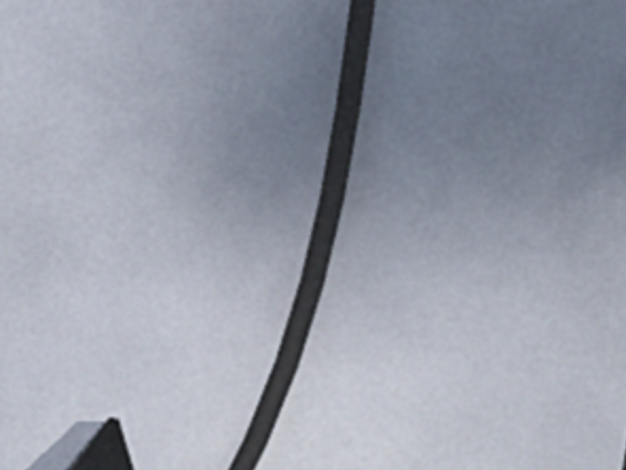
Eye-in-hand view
- depth of pixel (206, 225)
Round it.
- About 6 in
- What margin of depth does pixel (153, 452) have over pixel (352, 7)? Round it.
- About 1 in
- Please tell me the depth of pixel (37, 123) as seen from the camera. Round it.
- About 6 in
